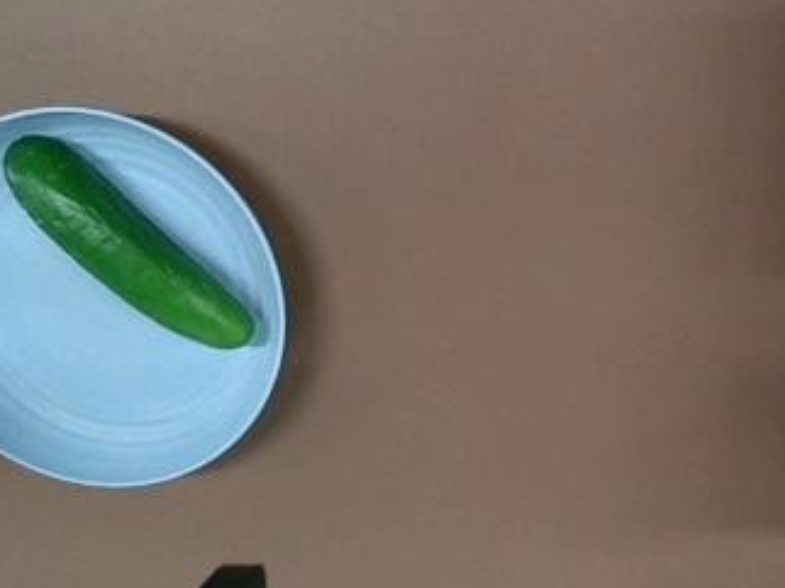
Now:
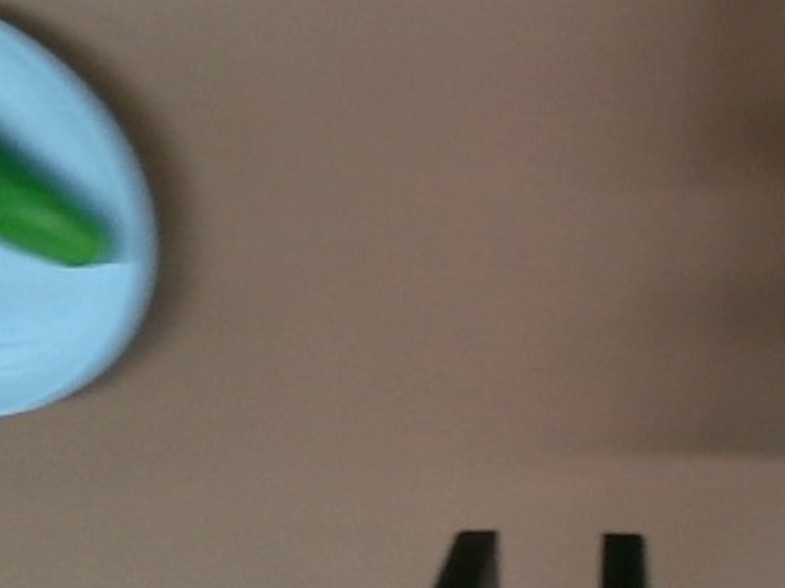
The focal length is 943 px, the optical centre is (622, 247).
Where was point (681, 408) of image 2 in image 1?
[766, 485]
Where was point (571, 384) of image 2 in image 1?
[662, 460]
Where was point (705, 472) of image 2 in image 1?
out of view
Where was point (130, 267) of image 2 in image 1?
[270, 349]
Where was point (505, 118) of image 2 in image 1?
[600, 212]
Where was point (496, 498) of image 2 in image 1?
[591, 573]
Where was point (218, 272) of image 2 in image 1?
[344, 354]
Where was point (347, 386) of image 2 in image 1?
[455, 461]
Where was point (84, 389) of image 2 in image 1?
[223, 462]
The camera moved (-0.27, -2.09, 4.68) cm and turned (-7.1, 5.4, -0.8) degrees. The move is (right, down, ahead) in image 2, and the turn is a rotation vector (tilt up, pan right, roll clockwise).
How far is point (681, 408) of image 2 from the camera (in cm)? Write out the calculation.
In image 1: (766, 485)
Lens distortion: small
Without the rotation = (766, 485) rotated by (7.1, -5.4, 0.8) degrees = (671, 363)
Disparity in y = 363 - 408 = -45 px
Pixels from centre = 363 - 247 = 116 px
Depth = (focal length × move down - pixels from centre × move ahead) / disparity = (943 × (-2.09) - 116 × 4.68) / (-45) = (-1970.87 - 542.88) / (-45) = -2513.75 / (-45) = 55.9 cm
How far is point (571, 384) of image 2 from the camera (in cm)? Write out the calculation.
In image 1: (662, 460)
Lens distortion: small
Without the rotation = (662, 460) rotated by (7.1, -5.4, 0.8) degrees = (571, 340)
Disparity in y = 340 - 384 = -44 px
Pixels from centre = 340 - 247 = 93 px
Depth = (focal length × move down - pixels from centre × move ahead) / disparity = (943 × (-2.09) - 93 × 4.68) / (-44) = (-1970.87 - 435.24) / (-44) = -2406.11 / (-44) = 54.7 cm
